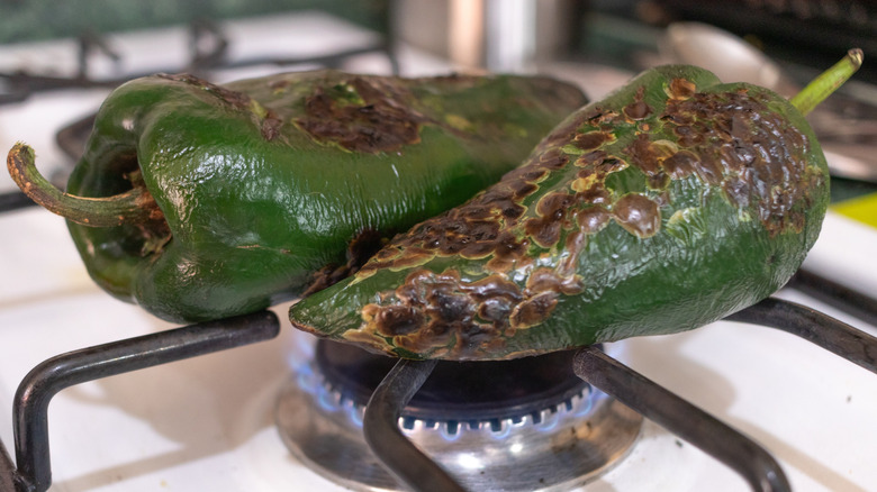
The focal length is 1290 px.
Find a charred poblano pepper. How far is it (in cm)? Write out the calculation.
Position in the image: (278, 179)
Opposite edges: (44, 206), (584, 102)
Size in the image = √((584 − 44)² + (206 − 102)²) = 550 px
True size ≈ 12.0 cm
Distance = focal length × true size ÷ size in the image = 1290 × 12.0 ÷ 550 = 28.1 cm
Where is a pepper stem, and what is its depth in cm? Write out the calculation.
Position in the image: (75, 205)
Opposite edges: (9, 172), (156, 218)
Size in the image = √((156 − 9)² + (218 − 172)²) = 154 px
True size ≈ 3.3 cm
Distance = focal length × true size ÷ size in the image = 1290 × 3.3 ÷ 154 = 27.6 cm
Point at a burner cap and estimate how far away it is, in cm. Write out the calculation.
Position in the image: (460, 385)
Opposite edges: (318, 370), (581, 394)
Size in the image = √((581 − 318)² + (394 − 370)²) = 264 px
True size ≈ 5.8 cm
Distance = focal length × true size ÷ size in the image = 1290 × 5.8 ÷ 264 = 28.3 cm
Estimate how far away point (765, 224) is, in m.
0.266
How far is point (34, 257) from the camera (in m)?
0.383
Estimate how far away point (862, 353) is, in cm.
25.7
